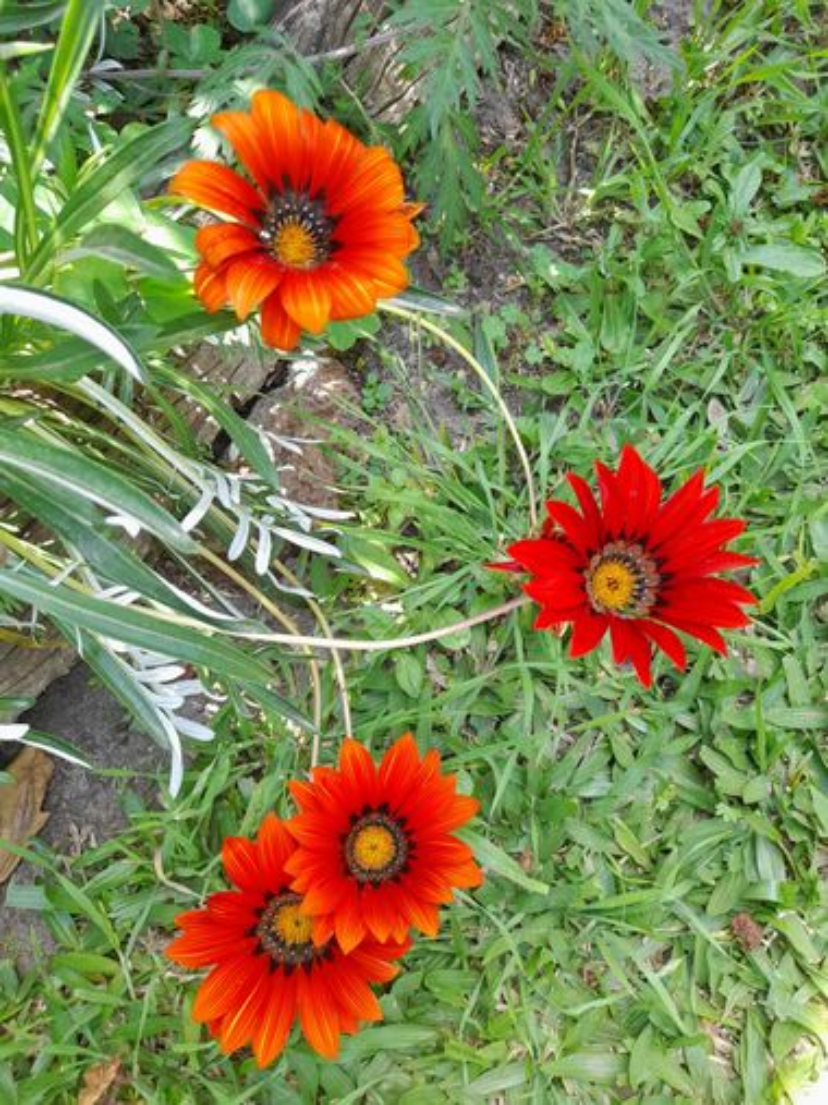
Prompt: Which one is deeper in the image, the orange flower at column 299, row 221 or the rock at column 306, row 428?
Response: rock

Prompt: Does the gazania flower at column 635, row 567 stretch wider than 10 centimetres?
Response: no

Prompt: need width of the orange flower at column 299, row 221
I need it in cm. Just the number.
Response: 6.8

Prompt: How much jaw opening does the narrow strap-shaped leaf at column 107, row 186 require (cm)? Just the number.
Response: 1.1

Prompt: Ignore everything else; how wide is the rock at column 306, row 428 (cm)? Just the number.
Response: 4.1

Prompt: How wide is the green stem at column 486, row 384 where the fingers would close on it (cm)? Just the number.
Response: 0.3

